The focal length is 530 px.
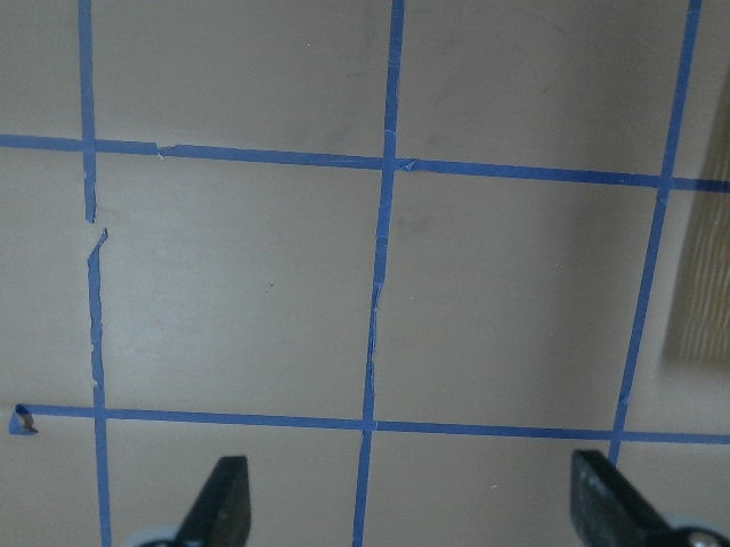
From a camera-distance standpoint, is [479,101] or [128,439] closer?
[479,101]

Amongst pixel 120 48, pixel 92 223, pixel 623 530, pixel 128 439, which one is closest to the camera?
pixel 623 530

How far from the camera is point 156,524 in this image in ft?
1.67

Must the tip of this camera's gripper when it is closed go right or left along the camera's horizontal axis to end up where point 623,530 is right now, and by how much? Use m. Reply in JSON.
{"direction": "right", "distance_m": 0.044}

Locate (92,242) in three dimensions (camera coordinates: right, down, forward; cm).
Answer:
(-23.1, -2.7, 44.7)

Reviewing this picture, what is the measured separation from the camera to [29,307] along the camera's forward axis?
45.7 centimetres

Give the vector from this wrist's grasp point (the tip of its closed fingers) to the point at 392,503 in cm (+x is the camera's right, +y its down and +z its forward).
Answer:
(1.3, 16.3, 35.0)

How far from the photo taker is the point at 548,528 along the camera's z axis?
1.712ft

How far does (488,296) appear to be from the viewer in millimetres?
467

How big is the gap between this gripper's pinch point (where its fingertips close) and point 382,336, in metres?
0.31

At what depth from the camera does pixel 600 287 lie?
46.8 cm

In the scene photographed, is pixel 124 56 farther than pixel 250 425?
No

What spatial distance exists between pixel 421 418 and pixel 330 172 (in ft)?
0.78

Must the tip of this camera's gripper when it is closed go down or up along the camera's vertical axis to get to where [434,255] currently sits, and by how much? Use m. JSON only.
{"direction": "up", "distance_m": 0.073}

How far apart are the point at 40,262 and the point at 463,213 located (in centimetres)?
36.2

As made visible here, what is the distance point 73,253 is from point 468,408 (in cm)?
37.2

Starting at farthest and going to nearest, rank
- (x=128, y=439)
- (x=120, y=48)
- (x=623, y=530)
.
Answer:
(x=128, y=439)
(x=120, y=48)
(x=623, y=530)

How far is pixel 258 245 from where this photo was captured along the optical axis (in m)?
0.45

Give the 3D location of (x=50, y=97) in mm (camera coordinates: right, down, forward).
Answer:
(-252, -141, 421)

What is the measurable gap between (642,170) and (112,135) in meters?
0.44

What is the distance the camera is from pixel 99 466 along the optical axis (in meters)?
0.49

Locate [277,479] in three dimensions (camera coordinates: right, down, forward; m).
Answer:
(-0.085, 0.194, 0.501)

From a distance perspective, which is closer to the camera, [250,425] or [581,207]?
[581,207]

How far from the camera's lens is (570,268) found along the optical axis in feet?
1.52

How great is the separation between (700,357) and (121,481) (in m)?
0.55

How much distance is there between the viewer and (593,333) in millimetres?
478

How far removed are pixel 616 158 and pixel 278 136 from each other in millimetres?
281
